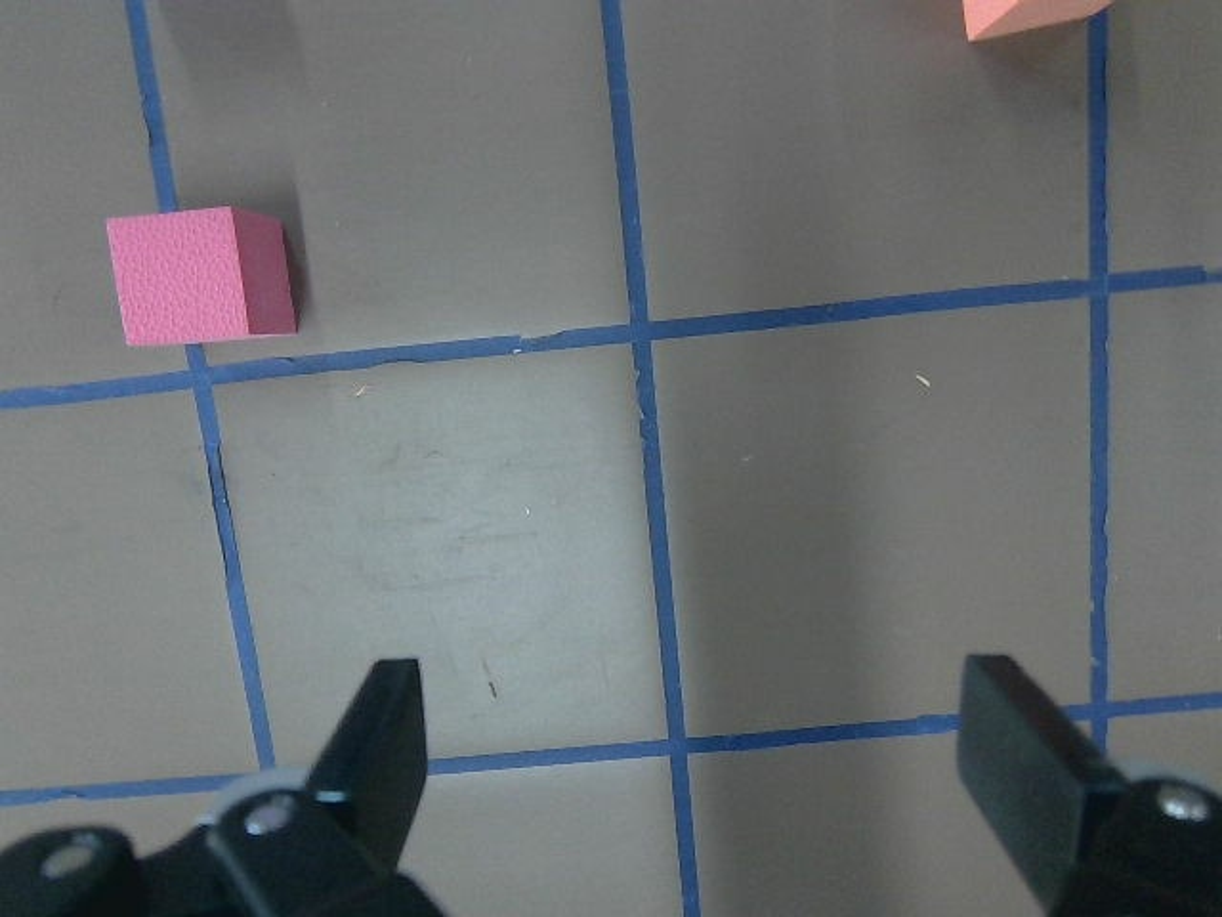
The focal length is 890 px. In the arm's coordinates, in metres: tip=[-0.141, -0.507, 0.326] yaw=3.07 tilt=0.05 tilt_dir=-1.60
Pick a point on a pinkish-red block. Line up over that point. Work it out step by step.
Pinkish-red block: pixel (201, 276)
Where the gripper would land: (663, 434)
Offset right in the picture ≈ -0.215 m
Offset up in the picture ≈ 0.085 m
Picture right, in the arm's axes = (cos(yaw), sin(yaw)) = (cos(3.07), sin(3.07)) = (-0.997, 0.072)
Picture up, in the arm's axes = (-sin(yaw), cos(yaw)) = (-0.072, -0.997)
Move = offset right · picture right + offset up · picture up = -0.215 · (-0.997, 0.072) + 0.085 · (-0.072, -0.997) = (0.208, -0.100) m
New position = tip + move = (-0.141, -0.507) + (0.208, -0.100) = (0.067, -0.607) m
Length of the move = √(0.208² + (-0.100)²) = 0.231 m
Lined up before the move (within 0.02 m)? 0.231 ≥ 0.02, so no
